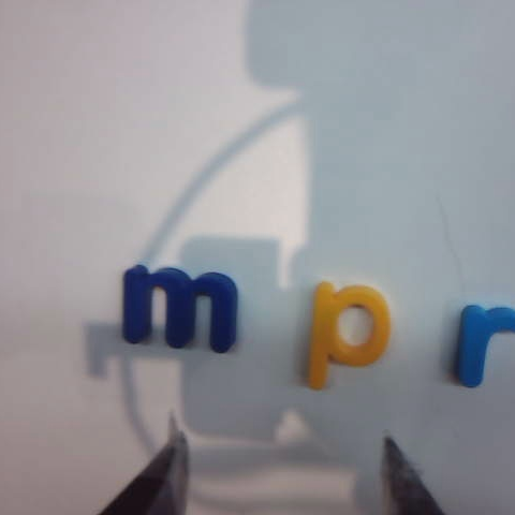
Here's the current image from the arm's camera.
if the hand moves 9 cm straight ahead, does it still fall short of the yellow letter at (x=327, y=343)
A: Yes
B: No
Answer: B
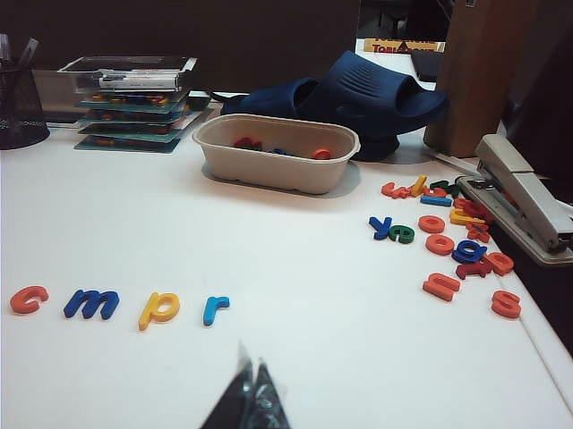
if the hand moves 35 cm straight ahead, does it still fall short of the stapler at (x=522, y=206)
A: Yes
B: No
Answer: B
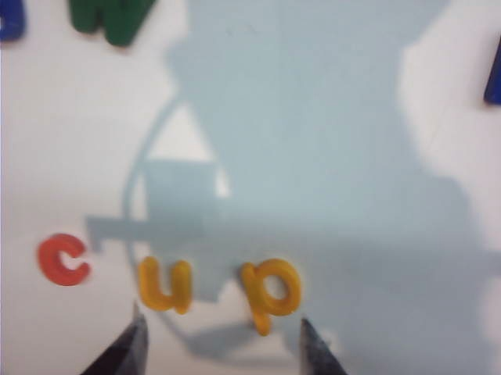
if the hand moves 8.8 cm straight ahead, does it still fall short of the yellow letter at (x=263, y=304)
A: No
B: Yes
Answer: A
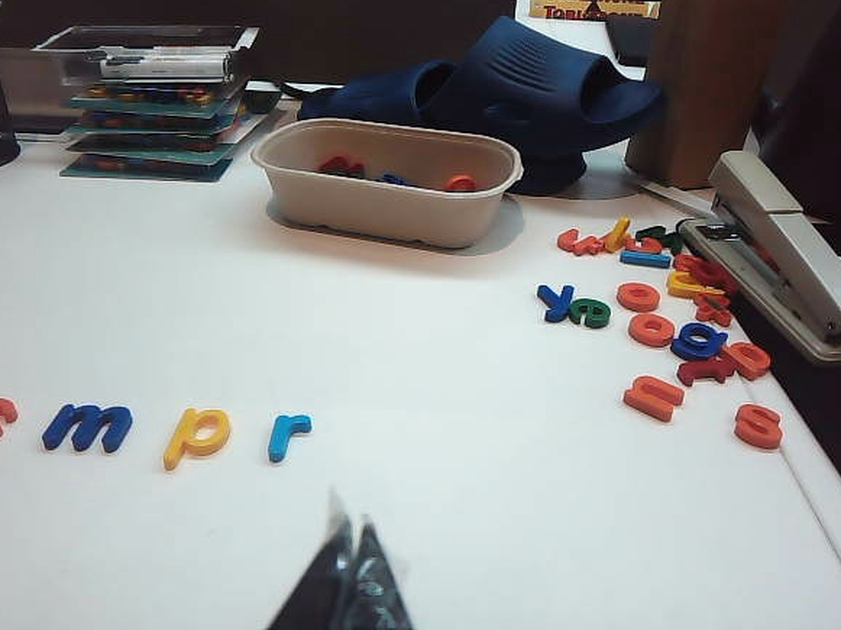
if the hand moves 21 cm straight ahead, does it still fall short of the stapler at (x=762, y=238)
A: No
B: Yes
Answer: B
